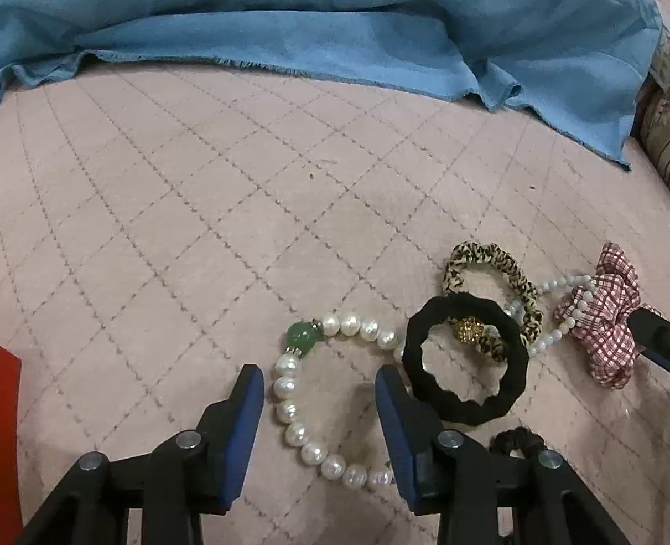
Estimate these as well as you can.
Q1. Please report how much more distance separates the camera from the spot at pixel column 569, row 242 than from the spot at pixel column 96, row 159. (Unit: cm)
A1. 3.3 cm

Q2. Depth reading at the spot at pixel column 320, row 449? (Unit: cm)
A2. 11.2 cm

Q3. Depth to the spot at pixel column 230, row 205, please. (Unit: cm)
A3. 16.0 cm

Q4. distance the spot at pixel column 230, row 205 and the spot at pixel column 565, row 321
(Unit: cm)
A4. 18.4 cm

Q5. Report the depth value at the spot at pixel column 98, row 198. (Unit: cm)
A5. 14.9 cm

Q6. From the camera, how far is the spot at pixel column 565, row 321? (Unit: cm)
A6. 15.0 cm

